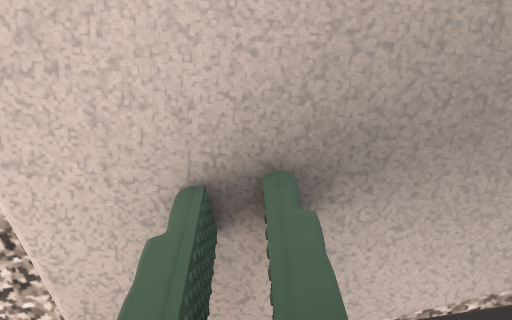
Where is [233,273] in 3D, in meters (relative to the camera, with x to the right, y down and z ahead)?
(-0.009, 0.043, 0.163)

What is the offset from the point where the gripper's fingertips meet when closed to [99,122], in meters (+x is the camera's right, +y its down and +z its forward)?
(-0.045, -0.028, -0.012)

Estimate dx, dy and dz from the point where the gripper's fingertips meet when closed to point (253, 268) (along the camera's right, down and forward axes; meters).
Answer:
(0.005, 0.026, 0.011)

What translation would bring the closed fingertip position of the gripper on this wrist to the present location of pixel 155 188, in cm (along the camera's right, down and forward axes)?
(-2.9, -0.5, -0.3)

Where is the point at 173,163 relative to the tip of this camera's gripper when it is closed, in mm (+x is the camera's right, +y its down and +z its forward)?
(-22, -14, -6)

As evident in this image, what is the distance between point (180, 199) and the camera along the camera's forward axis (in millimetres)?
140

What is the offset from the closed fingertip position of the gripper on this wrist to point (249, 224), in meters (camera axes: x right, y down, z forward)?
(0.003, 0.008, 0.004)

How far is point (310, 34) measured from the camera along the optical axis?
132 mm

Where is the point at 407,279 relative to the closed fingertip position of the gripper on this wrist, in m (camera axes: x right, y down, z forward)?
(0.064, 0.031, 0.015)

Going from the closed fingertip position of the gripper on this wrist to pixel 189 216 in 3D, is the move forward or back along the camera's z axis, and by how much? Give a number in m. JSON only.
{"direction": "back", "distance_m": 0.023}

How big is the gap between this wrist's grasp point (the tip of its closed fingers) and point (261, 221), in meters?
0.011

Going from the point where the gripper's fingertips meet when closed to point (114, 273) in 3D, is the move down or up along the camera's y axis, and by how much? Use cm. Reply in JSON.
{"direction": "down", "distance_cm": 2.7}

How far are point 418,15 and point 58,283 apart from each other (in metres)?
0.157

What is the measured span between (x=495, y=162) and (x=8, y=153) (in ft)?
0.542

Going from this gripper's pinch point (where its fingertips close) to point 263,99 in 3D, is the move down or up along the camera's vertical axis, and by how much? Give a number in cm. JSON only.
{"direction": "up", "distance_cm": 3.5}

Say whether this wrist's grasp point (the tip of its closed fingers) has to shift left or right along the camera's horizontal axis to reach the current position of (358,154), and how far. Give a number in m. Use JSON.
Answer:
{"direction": "right", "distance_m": 0.041}

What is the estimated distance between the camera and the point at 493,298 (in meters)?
0.186

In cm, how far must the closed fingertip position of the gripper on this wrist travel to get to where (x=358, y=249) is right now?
4.9

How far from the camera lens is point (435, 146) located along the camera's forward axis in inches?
5.76

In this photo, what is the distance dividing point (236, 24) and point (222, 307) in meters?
0.107
